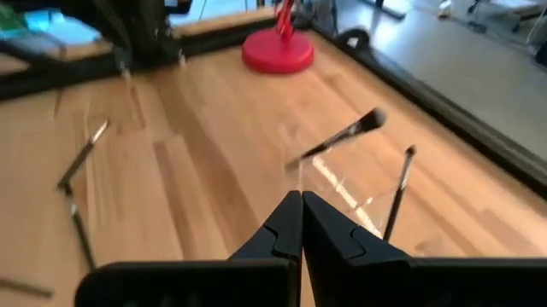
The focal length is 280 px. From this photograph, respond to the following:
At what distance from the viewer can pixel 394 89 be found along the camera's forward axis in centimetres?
49.5

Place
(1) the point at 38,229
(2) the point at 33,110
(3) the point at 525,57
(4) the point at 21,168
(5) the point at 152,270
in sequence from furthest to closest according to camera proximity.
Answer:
(3) the point at 525,57
(2) the point at 33,110
(4) the point at 21,168
(1) the point at 38,229
(5) the point at 152,270

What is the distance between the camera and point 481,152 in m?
0.39

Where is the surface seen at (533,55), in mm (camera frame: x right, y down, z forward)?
(2110, -825, 2283)

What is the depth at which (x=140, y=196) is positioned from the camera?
1.115 ft

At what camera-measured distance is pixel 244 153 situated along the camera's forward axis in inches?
15.32

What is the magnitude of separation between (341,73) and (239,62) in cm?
20.3

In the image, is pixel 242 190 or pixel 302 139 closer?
pixel 242 190

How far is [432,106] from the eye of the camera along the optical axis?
439 mm

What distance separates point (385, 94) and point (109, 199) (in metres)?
0.45

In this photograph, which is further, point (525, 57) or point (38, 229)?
point (525, 57)

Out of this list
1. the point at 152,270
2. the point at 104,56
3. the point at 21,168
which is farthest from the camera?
the point at 104,56

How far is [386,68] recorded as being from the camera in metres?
0.52

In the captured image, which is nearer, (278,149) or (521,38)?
(278,149)

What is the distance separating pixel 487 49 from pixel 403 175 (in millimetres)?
2715

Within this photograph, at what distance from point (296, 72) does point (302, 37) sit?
99 millimetres

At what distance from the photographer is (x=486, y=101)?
185.9cm

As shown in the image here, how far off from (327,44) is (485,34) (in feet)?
9.02

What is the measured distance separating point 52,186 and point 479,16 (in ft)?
11.89

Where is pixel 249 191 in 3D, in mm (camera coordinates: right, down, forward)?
(-37, 46, 346)

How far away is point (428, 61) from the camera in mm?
2206

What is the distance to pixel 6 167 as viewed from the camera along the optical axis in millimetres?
371

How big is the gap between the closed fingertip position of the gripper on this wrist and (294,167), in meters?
0.26

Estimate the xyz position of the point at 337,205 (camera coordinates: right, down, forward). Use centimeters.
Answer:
(6.9, 6.2, 33.1)

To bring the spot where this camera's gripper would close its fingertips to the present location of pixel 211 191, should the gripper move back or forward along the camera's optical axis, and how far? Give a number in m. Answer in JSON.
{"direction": "forward", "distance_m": 0.237}

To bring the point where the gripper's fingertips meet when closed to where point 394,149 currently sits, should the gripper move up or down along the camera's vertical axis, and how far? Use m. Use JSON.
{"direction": "up", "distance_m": 0.025}

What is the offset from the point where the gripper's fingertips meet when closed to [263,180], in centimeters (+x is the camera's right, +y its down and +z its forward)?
(-3.0, 1.5, 24.8)
